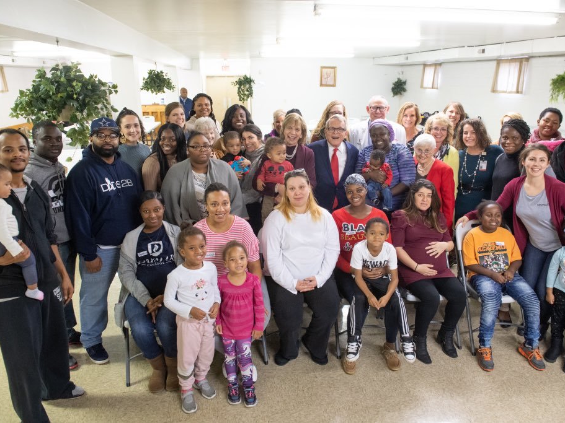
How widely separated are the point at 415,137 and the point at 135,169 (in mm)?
3012

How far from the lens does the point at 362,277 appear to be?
9.76 feet

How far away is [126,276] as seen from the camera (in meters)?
2.68

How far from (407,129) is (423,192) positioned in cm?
168

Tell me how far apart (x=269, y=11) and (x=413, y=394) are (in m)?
4.49

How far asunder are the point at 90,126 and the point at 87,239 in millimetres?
916

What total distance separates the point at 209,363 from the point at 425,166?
7.80 ft

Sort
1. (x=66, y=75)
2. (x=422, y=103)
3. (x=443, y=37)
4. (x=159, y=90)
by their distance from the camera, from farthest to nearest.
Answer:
(x=422, y=103) > (x=159, y=90) > (x=443, y=37) > (x=66, y=75)

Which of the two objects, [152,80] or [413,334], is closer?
[413,334]

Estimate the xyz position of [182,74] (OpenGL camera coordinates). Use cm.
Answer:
(-375, 516, -1486)

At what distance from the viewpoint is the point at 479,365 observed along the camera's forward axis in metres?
2.92

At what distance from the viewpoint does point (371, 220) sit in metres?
2.82

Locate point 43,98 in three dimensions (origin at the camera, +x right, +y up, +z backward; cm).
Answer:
(-181, 86, -304)

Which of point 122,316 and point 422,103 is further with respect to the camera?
point 422,103

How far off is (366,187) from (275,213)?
0.74 m

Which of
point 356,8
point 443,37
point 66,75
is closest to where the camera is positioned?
point 66,75

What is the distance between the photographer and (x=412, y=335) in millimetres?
3147

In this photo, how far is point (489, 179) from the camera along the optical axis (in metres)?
3.58

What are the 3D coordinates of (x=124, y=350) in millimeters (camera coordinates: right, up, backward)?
(-1261, -1114, -3181)

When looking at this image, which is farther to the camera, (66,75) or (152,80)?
(152,80)

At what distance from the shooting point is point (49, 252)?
2.29 m

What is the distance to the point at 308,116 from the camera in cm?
1653

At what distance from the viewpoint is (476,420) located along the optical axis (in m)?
2.43
